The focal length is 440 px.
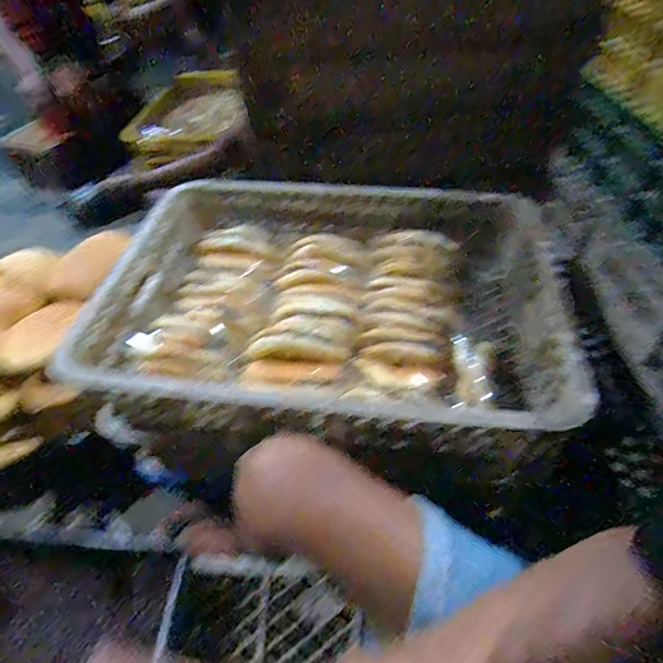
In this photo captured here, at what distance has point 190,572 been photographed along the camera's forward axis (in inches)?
20.06

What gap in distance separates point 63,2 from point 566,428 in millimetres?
1914

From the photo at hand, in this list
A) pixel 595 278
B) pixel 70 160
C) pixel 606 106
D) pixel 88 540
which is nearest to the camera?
pixel 606 106

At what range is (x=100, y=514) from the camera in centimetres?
79.8

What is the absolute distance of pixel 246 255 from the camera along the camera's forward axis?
2.467 ft

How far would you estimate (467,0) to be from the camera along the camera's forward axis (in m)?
0.491

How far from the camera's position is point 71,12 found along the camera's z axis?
144.8 cm

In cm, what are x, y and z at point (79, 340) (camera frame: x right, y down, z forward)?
(-31.4, 1.1, 54.4)

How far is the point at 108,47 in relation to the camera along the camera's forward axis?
1.517 meters

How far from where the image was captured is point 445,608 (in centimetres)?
35.2

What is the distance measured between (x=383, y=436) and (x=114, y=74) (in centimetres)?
173.1

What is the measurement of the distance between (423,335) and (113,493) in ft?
2.135

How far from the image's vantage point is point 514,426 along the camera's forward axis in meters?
0.451

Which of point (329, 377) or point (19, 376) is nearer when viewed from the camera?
point (329, 377)

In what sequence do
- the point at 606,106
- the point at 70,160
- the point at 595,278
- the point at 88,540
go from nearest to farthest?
the point at 606,106, the point at 595,278, the point at 88,540, the point at 70,160

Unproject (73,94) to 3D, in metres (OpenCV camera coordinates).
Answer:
(-0.951, -0.873, 1.597)

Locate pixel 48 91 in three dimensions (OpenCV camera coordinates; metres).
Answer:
(-1.012, -0.861, 1.551)

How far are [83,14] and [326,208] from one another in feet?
4.552

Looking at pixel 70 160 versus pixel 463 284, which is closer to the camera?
pixel 463 284

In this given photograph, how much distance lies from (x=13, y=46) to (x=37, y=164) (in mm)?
392

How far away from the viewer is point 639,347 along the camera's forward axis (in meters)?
0.643

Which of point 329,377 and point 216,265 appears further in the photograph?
point 216,265

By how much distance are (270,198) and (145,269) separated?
241mm
